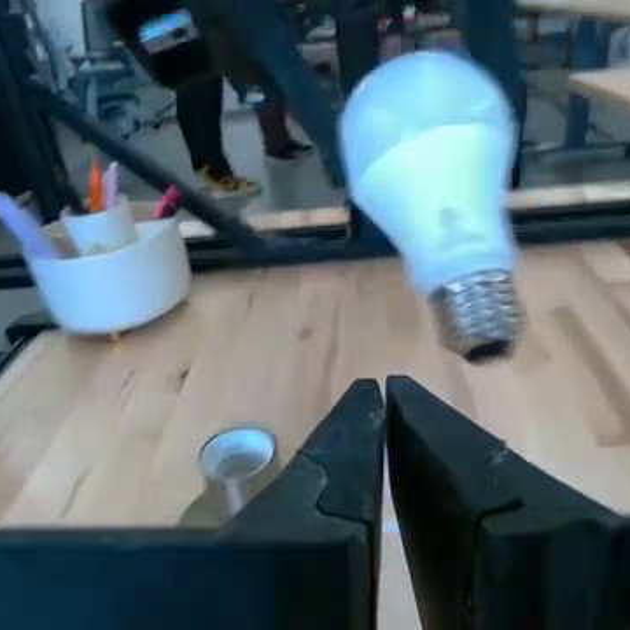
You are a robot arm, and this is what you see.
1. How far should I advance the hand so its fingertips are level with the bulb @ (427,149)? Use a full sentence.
Ignoring sideways offset, the bulb @ (427,149) is ahead of the fingertips along the approach axis by 0.069 m.
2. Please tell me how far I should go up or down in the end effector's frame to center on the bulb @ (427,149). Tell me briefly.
Go 0.044 m up.
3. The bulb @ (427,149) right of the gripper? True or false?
True.
